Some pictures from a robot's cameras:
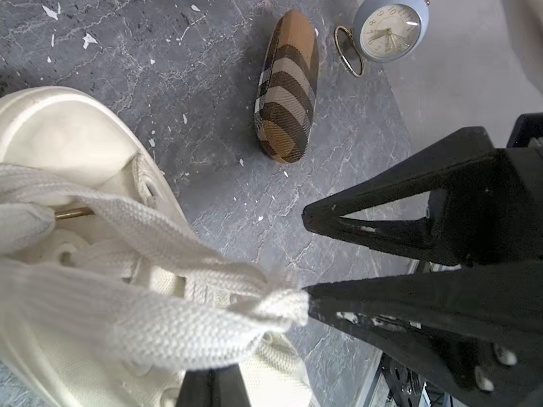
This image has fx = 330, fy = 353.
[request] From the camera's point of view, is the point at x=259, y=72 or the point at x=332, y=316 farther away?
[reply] The point at x=259, y=72
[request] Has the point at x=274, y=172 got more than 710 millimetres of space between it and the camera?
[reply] Nope
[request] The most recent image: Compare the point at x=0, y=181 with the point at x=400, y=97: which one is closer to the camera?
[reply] The point at x=0, y=181
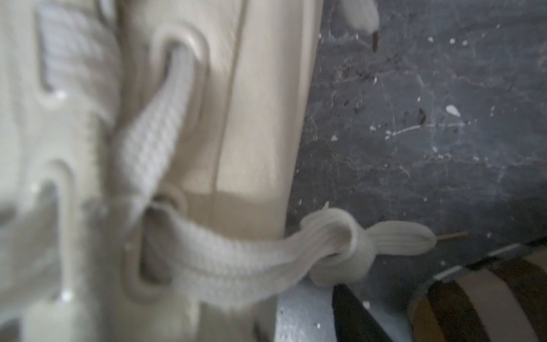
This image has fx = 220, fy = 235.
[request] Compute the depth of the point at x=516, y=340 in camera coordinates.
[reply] 100 millimetres
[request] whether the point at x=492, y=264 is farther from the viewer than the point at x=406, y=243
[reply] Nope
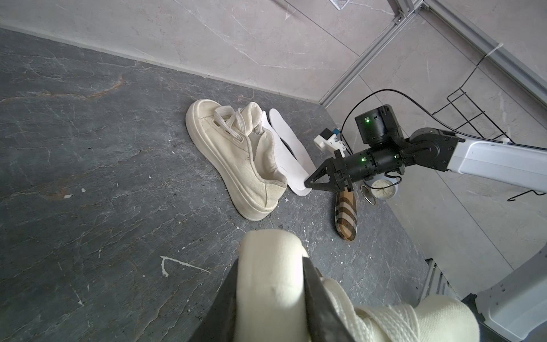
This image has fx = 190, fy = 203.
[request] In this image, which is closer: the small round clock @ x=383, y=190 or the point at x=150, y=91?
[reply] The point at x=150, y=91
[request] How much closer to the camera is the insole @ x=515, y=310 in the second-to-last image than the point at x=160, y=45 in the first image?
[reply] 128 millimetres
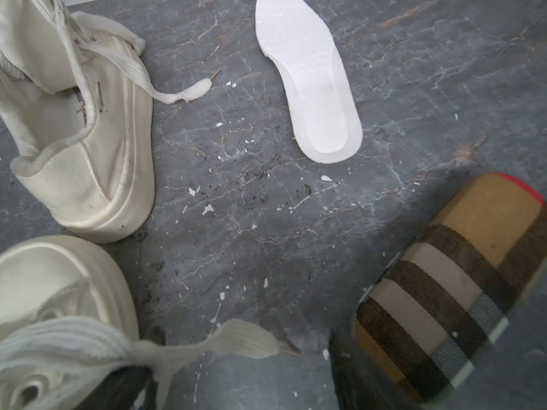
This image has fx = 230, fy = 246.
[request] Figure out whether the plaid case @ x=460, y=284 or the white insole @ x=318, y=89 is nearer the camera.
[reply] The plaid case
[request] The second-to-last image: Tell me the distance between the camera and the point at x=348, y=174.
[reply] 396 millimetres
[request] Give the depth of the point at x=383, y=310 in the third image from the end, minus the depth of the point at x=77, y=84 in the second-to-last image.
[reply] -160 millimetres
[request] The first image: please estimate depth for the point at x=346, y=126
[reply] 434 millimetres
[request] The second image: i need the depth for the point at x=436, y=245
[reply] 138 millimetres
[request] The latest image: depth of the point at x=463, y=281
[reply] 151 millimetres
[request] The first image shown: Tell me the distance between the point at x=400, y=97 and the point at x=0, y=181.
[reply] 669 millimetres
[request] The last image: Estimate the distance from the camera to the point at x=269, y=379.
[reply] 164 millimetres
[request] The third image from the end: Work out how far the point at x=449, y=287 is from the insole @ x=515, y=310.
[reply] 23 millimetres
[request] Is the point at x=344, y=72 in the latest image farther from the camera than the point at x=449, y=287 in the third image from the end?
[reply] Yep
